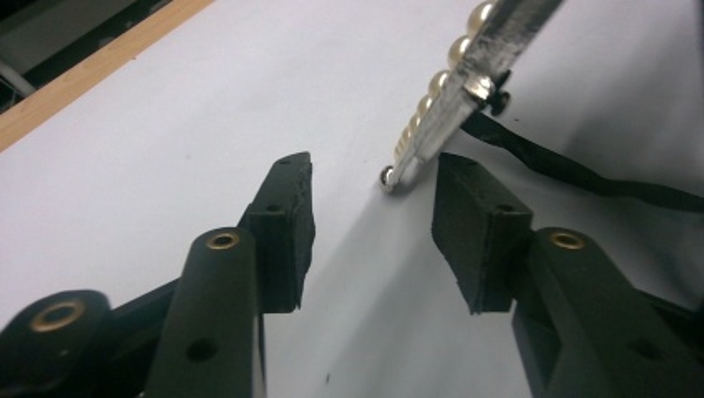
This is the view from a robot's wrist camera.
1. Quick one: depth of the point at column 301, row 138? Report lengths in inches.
7.4 inches, roughly.
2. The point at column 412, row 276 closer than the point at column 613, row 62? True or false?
True
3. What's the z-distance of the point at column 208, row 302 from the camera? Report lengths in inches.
About 2.4 inches.
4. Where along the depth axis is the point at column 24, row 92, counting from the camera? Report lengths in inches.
44.4 inches, roughly.
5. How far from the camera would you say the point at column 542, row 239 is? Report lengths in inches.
3.0 inches from the camera.
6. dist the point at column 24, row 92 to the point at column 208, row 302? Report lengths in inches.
approx 59.4 inches
